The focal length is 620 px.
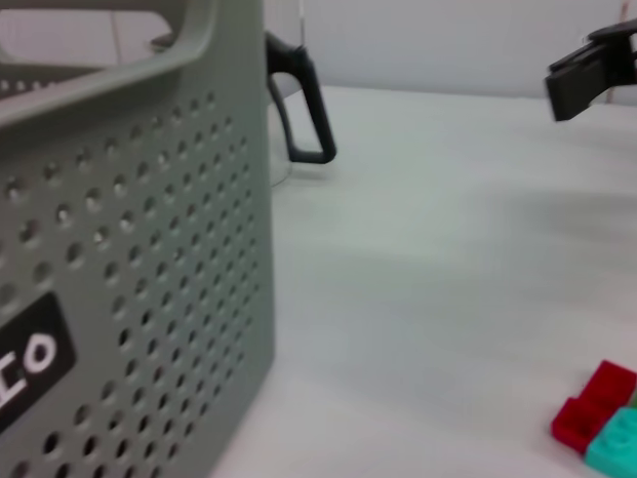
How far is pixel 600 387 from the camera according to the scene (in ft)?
0.871

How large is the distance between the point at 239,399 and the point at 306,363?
59 mm

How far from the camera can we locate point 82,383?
0.155 metres

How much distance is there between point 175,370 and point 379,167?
0.385 meters

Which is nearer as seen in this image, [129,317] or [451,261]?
[129,317]

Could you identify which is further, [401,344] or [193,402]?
[401,344]

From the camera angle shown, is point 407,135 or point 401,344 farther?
point 407,135

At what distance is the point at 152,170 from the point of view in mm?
172

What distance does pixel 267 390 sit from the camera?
28.6 cm

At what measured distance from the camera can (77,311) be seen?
150mm

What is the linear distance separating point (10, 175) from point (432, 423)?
19.9 cm

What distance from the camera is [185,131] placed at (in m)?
0.185

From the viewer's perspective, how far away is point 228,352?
0.766 feet

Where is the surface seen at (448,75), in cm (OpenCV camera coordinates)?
(16.5, -20.8, 80.0)

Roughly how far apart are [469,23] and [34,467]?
74.1 centimetres

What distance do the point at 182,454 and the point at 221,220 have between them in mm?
79

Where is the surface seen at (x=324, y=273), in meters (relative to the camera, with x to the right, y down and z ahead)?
(0.004, 0.021, 0.384)

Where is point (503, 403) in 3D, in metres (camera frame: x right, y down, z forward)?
(0.081, 0.072, 0.276)

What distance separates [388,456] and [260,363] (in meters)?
0.065

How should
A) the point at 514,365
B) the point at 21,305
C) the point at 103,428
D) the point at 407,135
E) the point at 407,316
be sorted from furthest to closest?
the point at 407,135 → the point at 407,316 → the point at 514,365 → the point at 103,428 → the point at 21,305

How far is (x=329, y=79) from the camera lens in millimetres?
863

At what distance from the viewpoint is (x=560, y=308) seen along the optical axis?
1.126 feet

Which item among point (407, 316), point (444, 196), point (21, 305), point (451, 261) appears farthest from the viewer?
point (444, 196)
